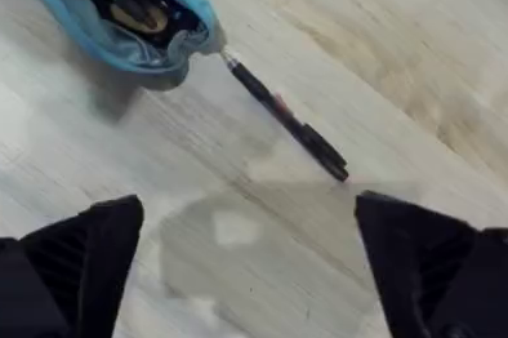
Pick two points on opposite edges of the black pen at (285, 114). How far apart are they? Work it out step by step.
Physical size ≈ 14.4 cm
Opposite edges: (222, 51), (347, 176)
Size in the image = sqrt((347 - 222)^2 + (176 - 51)^2) = 177 px
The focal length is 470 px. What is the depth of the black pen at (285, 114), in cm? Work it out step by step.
Depth = focal length * physical size / size in the image = 470 * 14.4 / 177 = 38.2 cm
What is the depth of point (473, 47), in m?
0.39
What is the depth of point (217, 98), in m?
0.38
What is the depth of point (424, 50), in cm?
39.1
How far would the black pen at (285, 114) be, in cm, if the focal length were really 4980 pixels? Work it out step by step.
Depth = focal length * physical size / size in the image = 4980 * 14.4 / 177 = 405.2 cm
